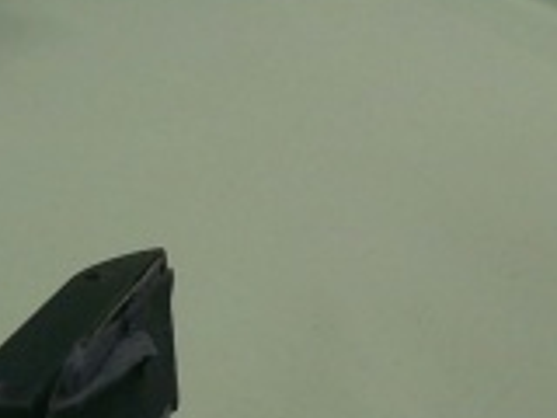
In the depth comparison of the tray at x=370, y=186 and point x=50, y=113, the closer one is the tray at x=370, y=186.
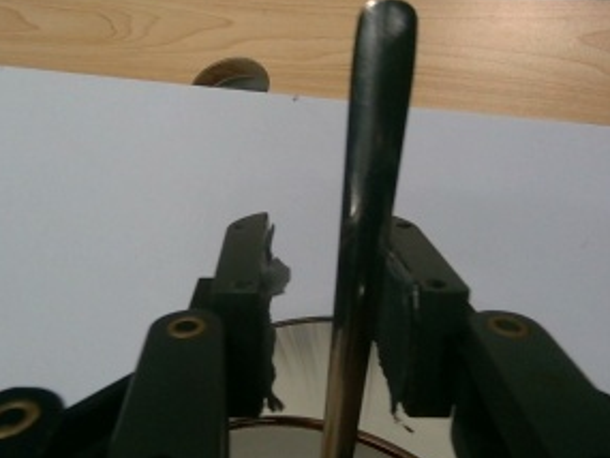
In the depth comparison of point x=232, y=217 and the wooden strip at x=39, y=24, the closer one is point x=232, y=217.
